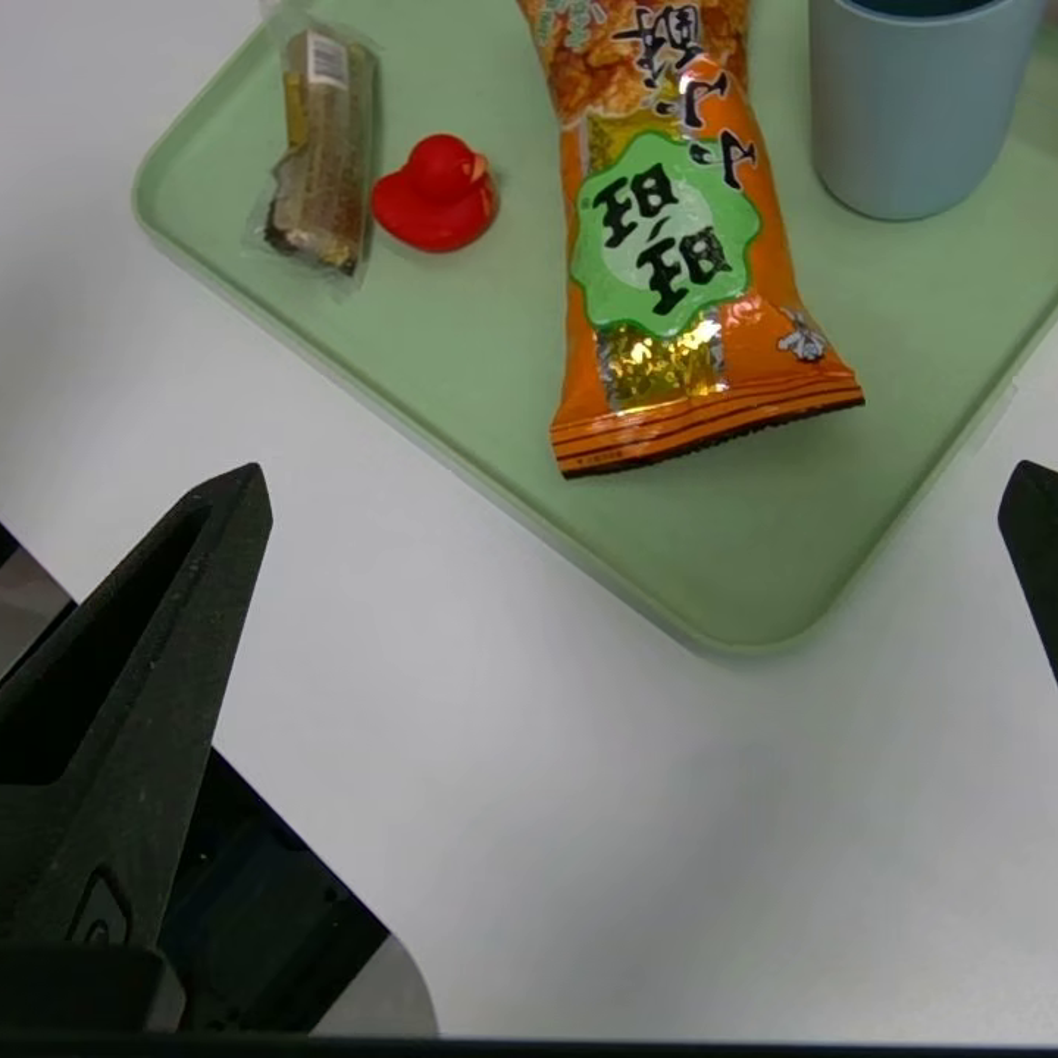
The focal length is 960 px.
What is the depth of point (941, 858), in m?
0.294
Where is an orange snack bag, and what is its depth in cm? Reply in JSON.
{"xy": [701, 357], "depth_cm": 32.8}
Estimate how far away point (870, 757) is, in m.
0.308
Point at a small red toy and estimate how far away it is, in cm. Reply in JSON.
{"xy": [434, 200], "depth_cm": 38.3}
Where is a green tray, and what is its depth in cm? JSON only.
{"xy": [728, 534], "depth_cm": 34.0}
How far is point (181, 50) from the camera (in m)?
0.491
